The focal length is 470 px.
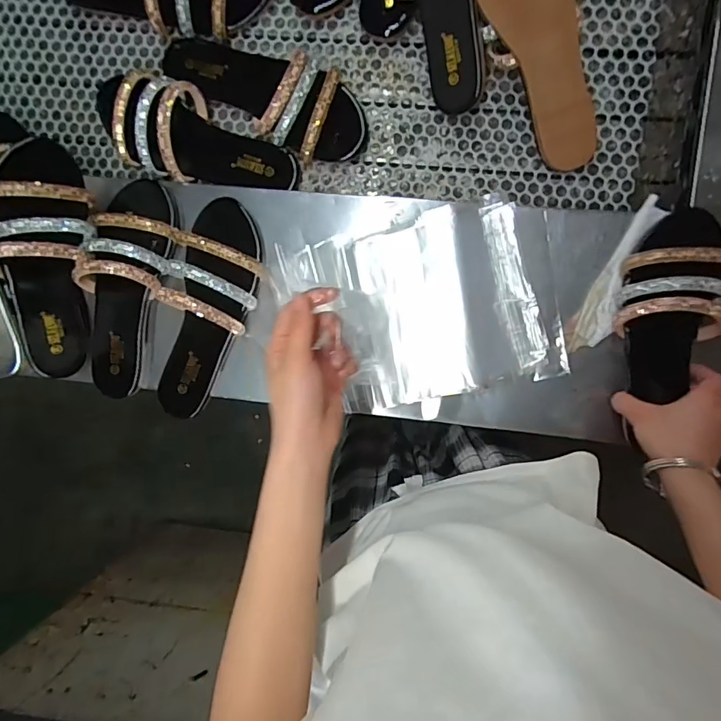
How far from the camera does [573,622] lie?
23.4cm

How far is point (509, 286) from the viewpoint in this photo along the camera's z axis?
50.9 cm

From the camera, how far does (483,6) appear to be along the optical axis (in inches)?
18.45

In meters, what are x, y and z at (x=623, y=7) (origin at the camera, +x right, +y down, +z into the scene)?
(0.277, -0.371, 0.495)

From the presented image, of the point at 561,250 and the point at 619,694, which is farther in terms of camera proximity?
the point at 561,250

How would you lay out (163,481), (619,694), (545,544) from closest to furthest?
(619,694) < (545,544) < (163,481)

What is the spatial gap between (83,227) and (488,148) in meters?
0.446

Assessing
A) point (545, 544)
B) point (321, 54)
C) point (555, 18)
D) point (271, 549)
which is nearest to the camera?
point (545, 544)

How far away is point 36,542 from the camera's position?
1305mm

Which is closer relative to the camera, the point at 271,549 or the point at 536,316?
the point at 271,549

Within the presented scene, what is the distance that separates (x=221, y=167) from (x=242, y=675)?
0.491 meters

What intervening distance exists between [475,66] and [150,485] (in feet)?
4.331

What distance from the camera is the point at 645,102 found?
0.502m

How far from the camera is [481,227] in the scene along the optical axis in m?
0.501

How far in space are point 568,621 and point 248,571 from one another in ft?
0.697

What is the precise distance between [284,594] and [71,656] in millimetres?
813

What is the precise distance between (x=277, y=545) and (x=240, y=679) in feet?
0.274

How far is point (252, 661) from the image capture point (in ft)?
1.012

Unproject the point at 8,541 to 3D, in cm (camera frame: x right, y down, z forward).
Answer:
(-94.3, 48.5, 126.3)

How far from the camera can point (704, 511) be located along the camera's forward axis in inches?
14.81

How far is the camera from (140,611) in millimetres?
975

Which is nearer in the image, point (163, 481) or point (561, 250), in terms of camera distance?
point (561, 250)

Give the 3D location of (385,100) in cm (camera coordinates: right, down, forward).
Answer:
(2.8, -29.6, 53.6)
